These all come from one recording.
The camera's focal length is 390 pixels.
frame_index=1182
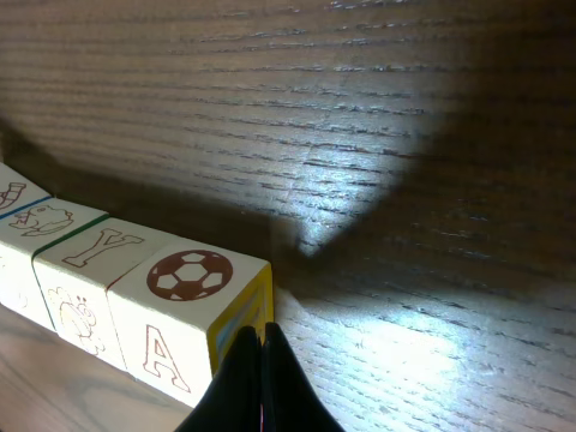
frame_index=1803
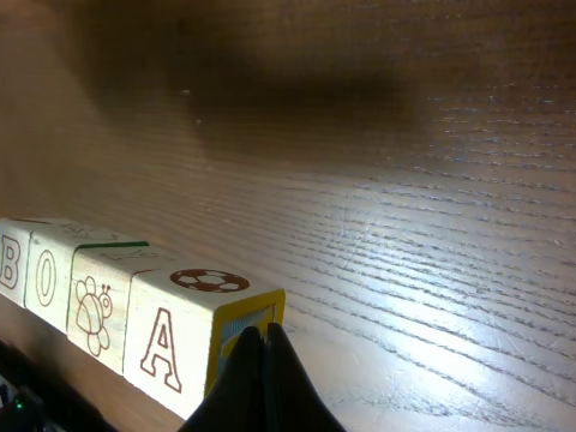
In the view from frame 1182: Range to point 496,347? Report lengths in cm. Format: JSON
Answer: {"answer_cm": 8.5}
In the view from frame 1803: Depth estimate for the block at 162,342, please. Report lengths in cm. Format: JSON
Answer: {"answer_cm": 9.6}
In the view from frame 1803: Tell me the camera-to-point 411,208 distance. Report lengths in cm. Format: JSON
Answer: {"answer_cm": 16.7}
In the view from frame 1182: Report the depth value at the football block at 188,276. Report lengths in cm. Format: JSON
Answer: {"answer_cm": 9.5}
